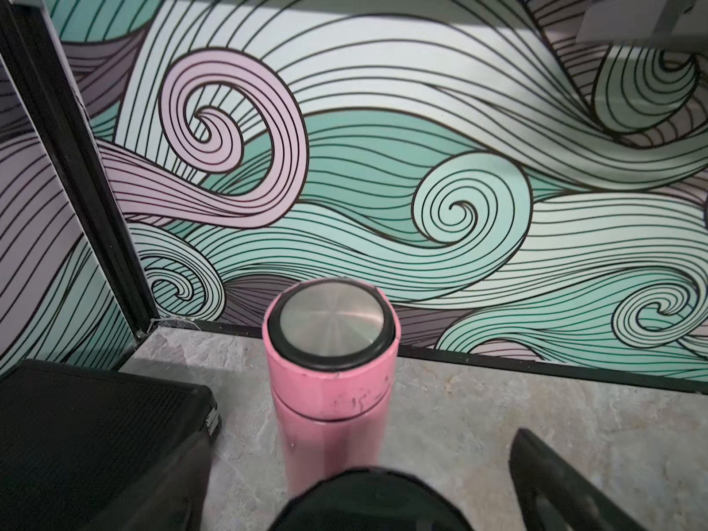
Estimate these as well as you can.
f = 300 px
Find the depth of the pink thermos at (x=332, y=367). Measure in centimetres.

11.9 cm

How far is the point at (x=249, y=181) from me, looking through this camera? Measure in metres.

0.359 m

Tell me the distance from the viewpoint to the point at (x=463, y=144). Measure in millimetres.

313 mm

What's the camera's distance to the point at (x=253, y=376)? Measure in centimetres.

37.8 cm

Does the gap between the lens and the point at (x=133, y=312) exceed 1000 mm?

no

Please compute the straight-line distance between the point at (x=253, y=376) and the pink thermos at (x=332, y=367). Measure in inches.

11.8 in

